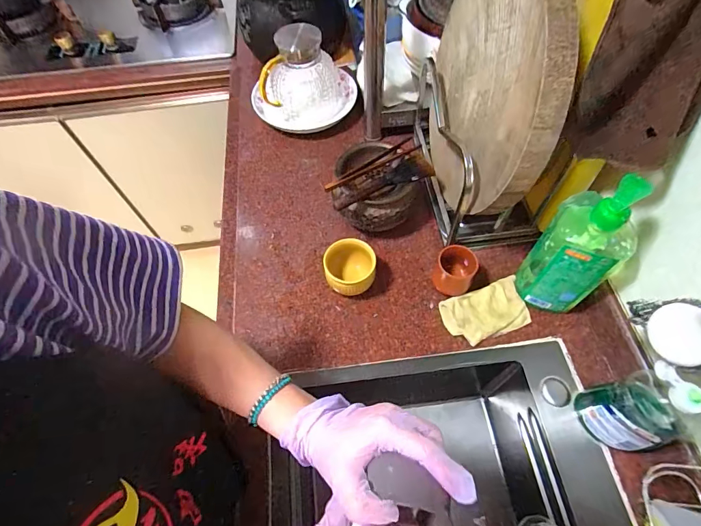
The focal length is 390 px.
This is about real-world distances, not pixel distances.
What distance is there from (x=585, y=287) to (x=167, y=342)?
515 millimetres

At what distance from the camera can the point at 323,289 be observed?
0.641m

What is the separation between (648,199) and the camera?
46.6 centimetres

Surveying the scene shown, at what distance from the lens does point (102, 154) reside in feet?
3.605

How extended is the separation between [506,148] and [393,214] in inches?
8.11

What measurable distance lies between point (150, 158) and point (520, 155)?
1088 millimetres

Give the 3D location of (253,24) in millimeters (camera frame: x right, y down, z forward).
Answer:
(-206, -509, 821)

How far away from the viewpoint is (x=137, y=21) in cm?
98.9

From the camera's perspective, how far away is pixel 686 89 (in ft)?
1.173

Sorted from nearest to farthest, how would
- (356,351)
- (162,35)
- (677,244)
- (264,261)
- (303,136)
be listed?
(677,244), (356,351), (264,261), (303,136), (162,35)

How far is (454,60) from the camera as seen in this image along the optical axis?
594 millimetres

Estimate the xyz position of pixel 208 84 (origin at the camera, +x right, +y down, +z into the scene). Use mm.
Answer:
(-348, -436, 941)

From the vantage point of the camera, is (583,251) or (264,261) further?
(264,261)

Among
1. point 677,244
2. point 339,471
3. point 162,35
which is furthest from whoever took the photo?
point 162,35

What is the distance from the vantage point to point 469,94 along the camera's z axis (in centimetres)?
55.7

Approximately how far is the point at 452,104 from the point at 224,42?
64.0cm

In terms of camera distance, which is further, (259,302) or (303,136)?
(303,136)

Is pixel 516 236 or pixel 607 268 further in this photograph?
pixel 516 236

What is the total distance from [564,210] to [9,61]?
54.68 inches

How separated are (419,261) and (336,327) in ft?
0.605

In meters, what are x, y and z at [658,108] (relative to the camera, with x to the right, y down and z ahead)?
(0.303, -0.152, 0.379)

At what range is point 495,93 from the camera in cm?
49.4

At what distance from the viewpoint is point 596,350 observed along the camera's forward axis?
57.1cm
